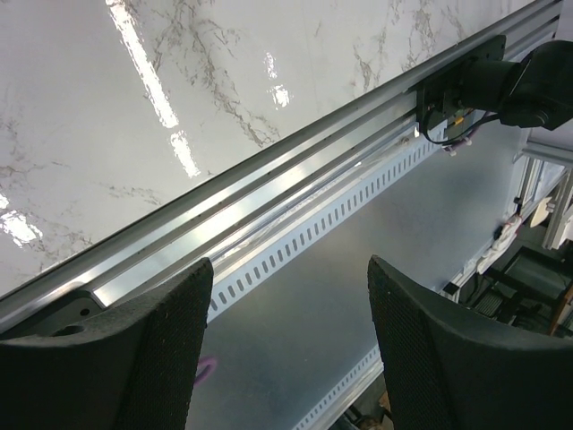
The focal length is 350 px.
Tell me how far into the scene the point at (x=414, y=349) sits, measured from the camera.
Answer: 8.9 cm
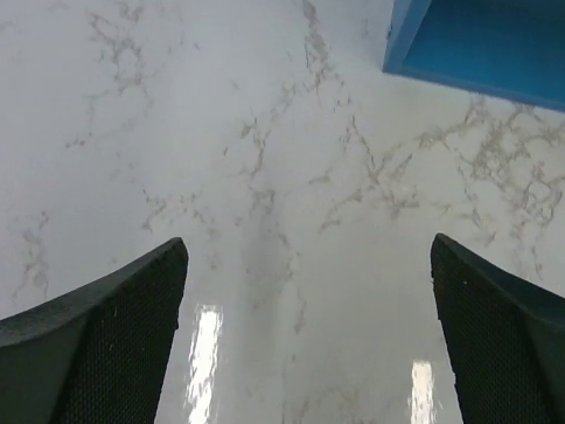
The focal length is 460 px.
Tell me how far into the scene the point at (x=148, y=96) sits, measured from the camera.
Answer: 34.9 cm
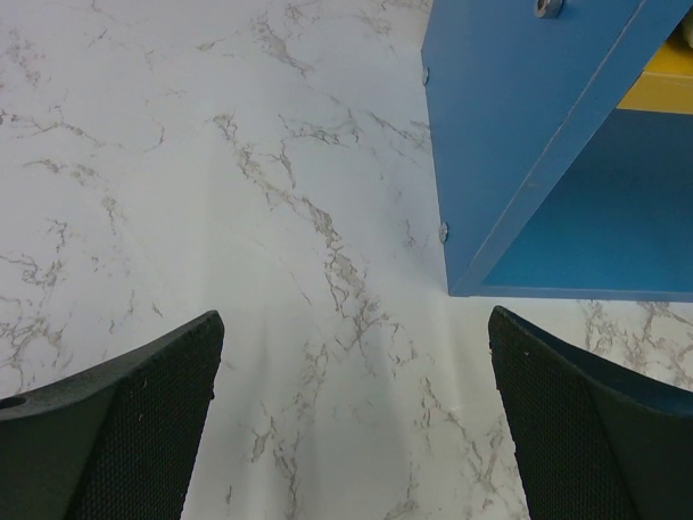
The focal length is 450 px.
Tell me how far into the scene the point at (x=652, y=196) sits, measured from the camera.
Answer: 26.5 cm
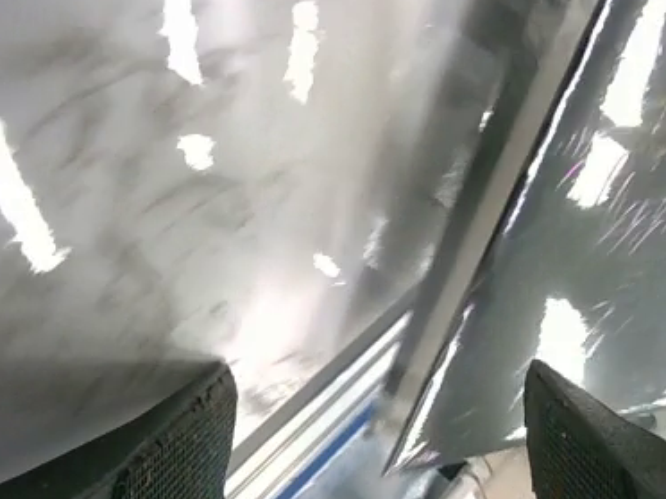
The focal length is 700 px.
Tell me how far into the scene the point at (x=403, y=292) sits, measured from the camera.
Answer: 22.3 cm
